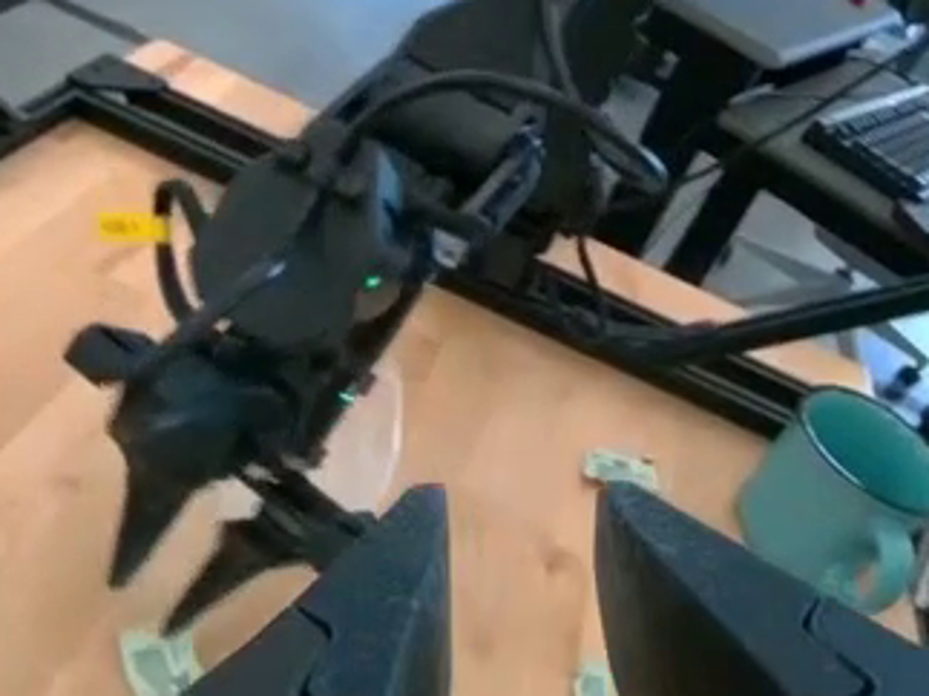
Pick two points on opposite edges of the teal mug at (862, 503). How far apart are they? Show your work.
True size ≈ 9.9 cm
Edge pixels: (768, 450), (913, 533)
Apparent size = √((913 − 768)² + (533 − 450)²) = 167 px
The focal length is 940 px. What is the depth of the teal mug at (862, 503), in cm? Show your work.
Depth = focal length × true size / apparent size = 940 × 9.9 / 167 = 55.7 cm
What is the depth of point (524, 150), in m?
0.36
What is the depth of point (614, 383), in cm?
71.7
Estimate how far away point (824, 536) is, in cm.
58.7
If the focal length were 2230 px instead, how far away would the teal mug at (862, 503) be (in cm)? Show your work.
Depth = focal length × true size / apparent size = 2230 × 9.9 / 167 = 132.2 cm
